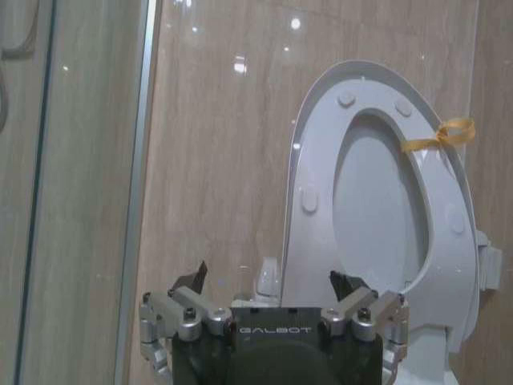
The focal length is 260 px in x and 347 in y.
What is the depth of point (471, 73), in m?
0.867
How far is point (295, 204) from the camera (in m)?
0.489
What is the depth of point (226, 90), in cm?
82.0
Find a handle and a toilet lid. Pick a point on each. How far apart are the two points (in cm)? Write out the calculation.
Handle: pixel (24, 51), depth ≈ 79.7 cm
Toilet lid: pixel (380, 214), depth ≈ 57.0 cm
Offset in the image plane ≈ 105.3 cm
Depth offset = 79.7 - 57.0 = 22.7 cm
Straight-line distance = sqrt(offset in the image plane^2 + depth offset^2) = sqrt(105.3^2 + 22.7^2) = 107.7 cm
